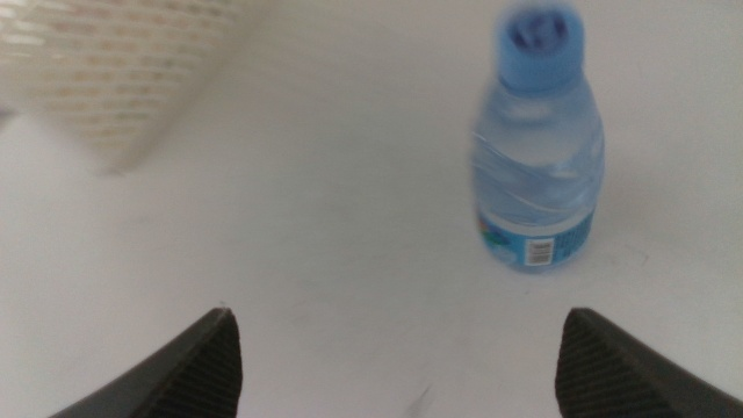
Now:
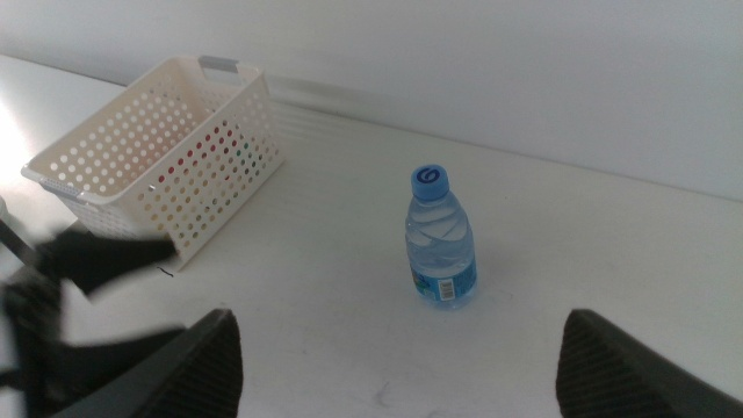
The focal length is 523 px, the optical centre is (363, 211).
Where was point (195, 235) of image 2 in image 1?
[143, 117]
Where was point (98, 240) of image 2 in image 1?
moved
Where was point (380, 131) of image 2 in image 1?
out of view
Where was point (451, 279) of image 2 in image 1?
[551, 239]
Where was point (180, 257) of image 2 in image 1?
[119, 150]
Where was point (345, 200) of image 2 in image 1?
[372, 67]
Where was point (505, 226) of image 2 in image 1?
[641, 126]
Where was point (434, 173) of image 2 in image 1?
[555, 30]
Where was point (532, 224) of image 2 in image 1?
[690, 124]
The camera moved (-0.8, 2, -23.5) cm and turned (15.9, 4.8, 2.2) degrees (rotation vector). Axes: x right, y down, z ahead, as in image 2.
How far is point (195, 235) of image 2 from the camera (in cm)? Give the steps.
In image 1: (143, 117)
Lens distortion: small
With the camera's turn undone = (143, 117) rotated by (-15.9, -4.8, -2.2) degrees = (91, 272)
Disparity in x = 91 - 195 = -104 px
Pixels from centre = 91 - 363 = -272 px
Depth = (focal length · move right - pixels from centre · move ahead) / disparity = (523 · (-0.8) - (-272) · (-23.5)) / (-104) = (-418.4 - 6392) / (-104) = -6810.4 / (-104) = 65.5 cm
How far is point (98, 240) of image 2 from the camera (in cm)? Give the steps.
In image 1: it moved, so can't triangulate
Estimated depth ≈ 33.3 cm
